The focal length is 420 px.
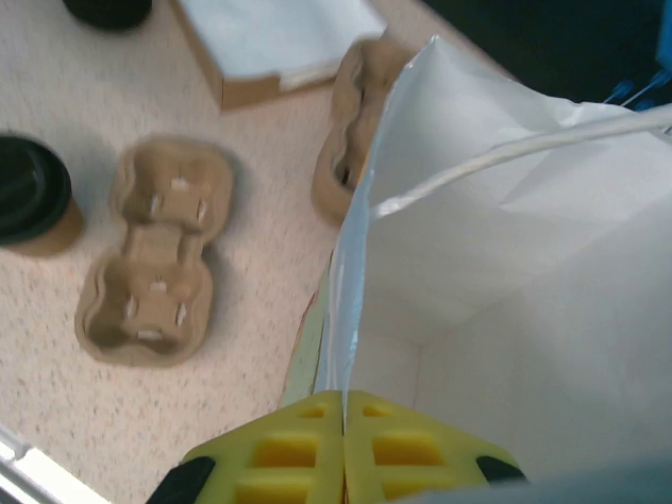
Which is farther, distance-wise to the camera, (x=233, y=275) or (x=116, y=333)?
(x=233, y=275)

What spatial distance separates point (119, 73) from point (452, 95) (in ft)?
1.45

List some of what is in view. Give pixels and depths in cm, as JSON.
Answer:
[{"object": "takeout coffee", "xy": [28, 194], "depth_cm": 29.8}]

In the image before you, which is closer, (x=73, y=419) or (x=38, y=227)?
(x=38, y=227)

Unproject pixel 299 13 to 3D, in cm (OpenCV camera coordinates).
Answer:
(-4.4, -28.2, 49.2)

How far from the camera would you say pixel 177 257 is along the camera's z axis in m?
0.37

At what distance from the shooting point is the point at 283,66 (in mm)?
460

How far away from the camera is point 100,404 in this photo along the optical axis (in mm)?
357

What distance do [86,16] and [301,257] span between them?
0.34 metres

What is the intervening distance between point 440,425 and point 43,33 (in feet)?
1.86

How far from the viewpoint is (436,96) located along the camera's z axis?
0.465 ft

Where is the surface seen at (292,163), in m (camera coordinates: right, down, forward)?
(-0.049, -0.102, 0.478)

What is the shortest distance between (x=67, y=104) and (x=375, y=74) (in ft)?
1.08

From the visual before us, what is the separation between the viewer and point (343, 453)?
2.51 inches

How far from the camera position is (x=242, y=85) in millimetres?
441

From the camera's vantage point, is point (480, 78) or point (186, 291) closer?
point (480, 78)

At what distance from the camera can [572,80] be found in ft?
1.87

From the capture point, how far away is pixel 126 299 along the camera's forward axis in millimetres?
383
